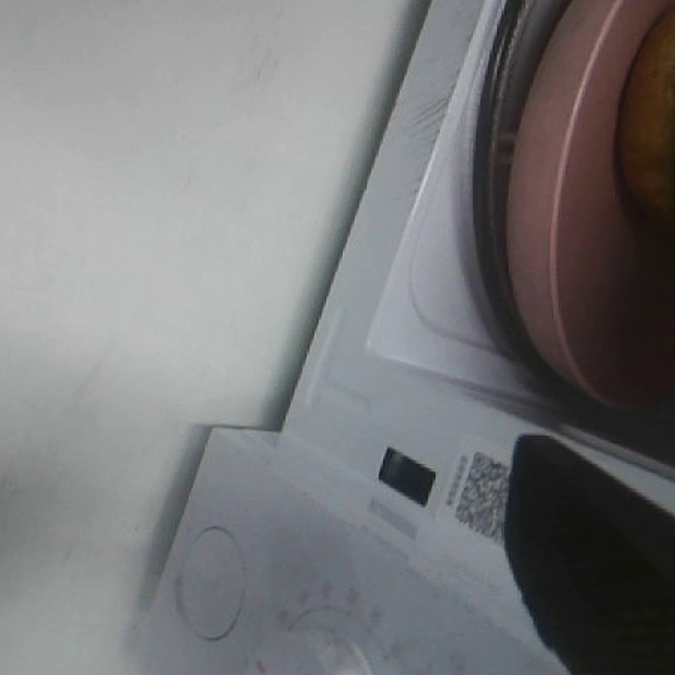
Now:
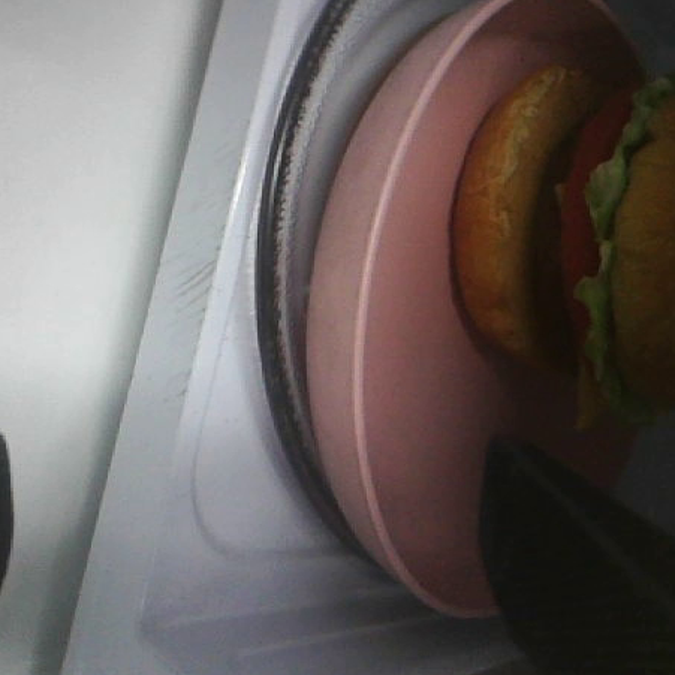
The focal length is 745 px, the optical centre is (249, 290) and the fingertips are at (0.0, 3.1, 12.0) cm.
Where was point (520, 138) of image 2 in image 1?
out of view
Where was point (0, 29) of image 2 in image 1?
out of view
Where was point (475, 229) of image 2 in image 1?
[643, 103]
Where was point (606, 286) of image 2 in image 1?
out of view
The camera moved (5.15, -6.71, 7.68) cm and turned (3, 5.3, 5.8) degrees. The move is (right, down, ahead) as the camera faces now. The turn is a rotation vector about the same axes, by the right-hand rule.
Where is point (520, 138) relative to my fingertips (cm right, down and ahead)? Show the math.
Same point in image 1: out of view, so can't triangulate
Estimated depth: about 25.4 cm
Right of the camera: about 9.1 cm
Down from the camera: about -5.1 cm
From the fingertips = (right, down, depth) - fingertips = (9.1, -5.1, 25.4) - (0.0, 3.1, 12.0) = (9.1, -8.2, 13.4) cm
Between the fingers? no
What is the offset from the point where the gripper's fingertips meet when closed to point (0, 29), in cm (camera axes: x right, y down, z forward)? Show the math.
Same point in image 1: out of view, so can't triangulate
Estimated depth: about 19.7 cm
Right of the camera = (x - centre x) * depth / focal length = (0 - 249) * 19.7 / 745 = -6.6 cm
Down from the camera = (y - centre y) * depth / focal length = (29 - 290) * 19.7 / 745 = -6.9 cm
From the fingertips = (right, down, depth) - fingertips = (-6.6, -6.9, 19.7) - (0.0, 3.1, 12.0) = (-6.6, -10.0, 7.7) cm
Between the fingers? no
